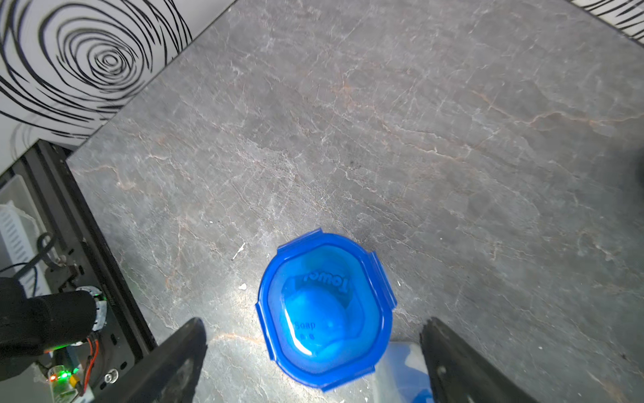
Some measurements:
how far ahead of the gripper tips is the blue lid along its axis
3.6 centimetres

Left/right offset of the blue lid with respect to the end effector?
right by 0.5 centimetres

